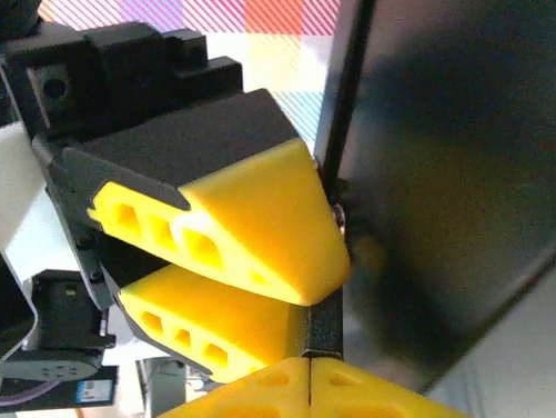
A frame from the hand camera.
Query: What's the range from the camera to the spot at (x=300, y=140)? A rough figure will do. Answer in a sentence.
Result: Relative to the camera, the spot at (x=300, y=140) sits at a depth of 11 centimetres.
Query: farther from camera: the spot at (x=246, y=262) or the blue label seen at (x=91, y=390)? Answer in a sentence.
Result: Between the blue label seen at (x=91, y=390) and the spot at (x=246, y=262), the one that lies farther from the camera is the blue label seen at (x=91, y=390).
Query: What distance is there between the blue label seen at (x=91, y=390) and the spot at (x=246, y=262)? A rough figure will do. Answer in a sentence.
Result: The real-world distance between the blue label seen at (x=91, y=390) and the spot at (x=246, y=262) is approximately 100 centimetres.
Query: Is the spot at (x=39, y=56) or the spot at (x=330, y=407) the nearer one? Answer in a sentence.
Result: Weighing the spot at (x=39, y=56) against the spot at (x=330, y=407) for camera distance, the nearer is the spot at (x=330, y=407).
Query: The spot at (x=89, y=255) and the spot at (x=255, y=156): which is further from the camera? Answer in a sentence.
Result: Between the spot at (x=89, y=255) and the spot at (x=255, y=156), the more distant from the lens is the spot at (x=89, y=255).
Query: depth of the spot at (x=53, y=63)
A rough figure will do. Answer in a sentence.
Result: The estimated depth of the spot at (x=53, y=63) from the camera is 12 centimetres.
